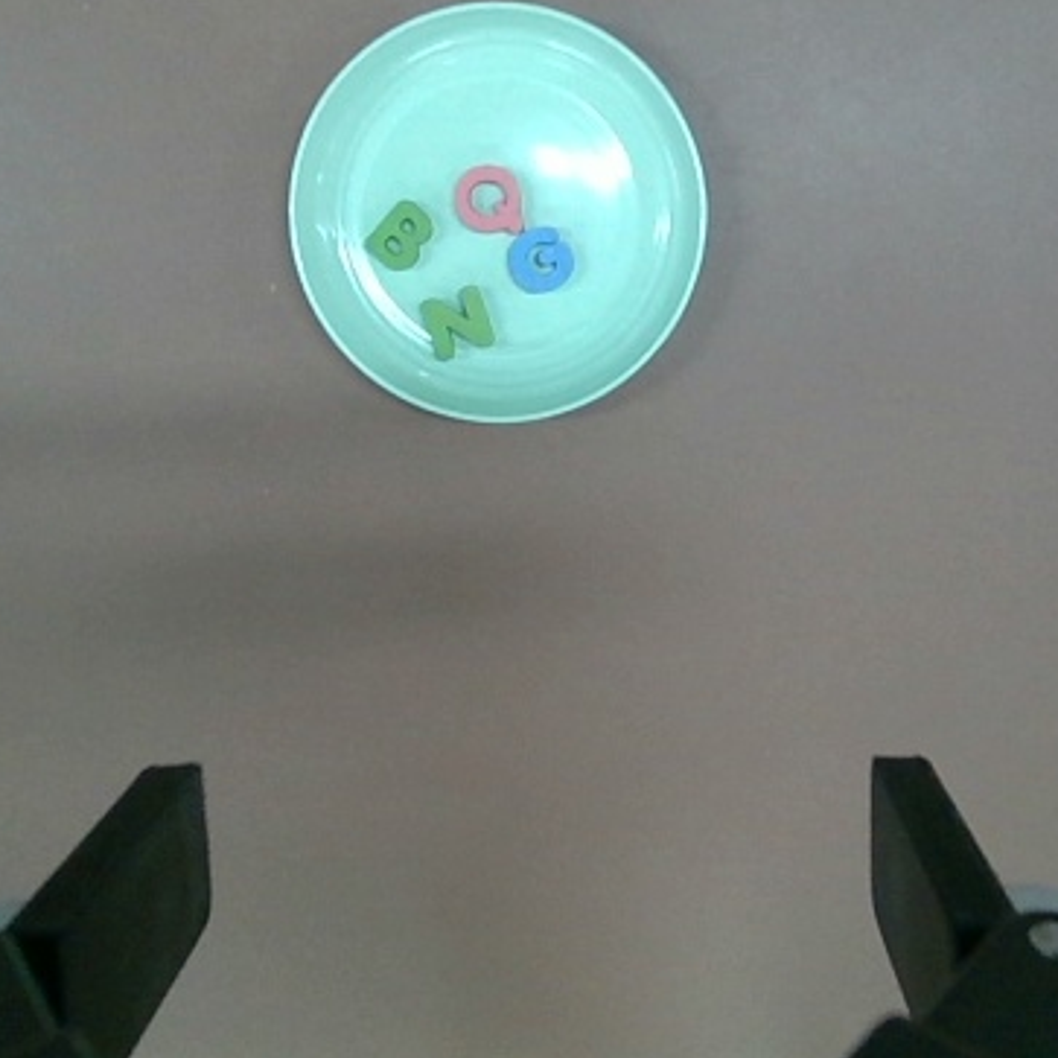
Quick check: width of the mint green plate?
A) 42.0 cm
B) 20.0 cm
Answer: B
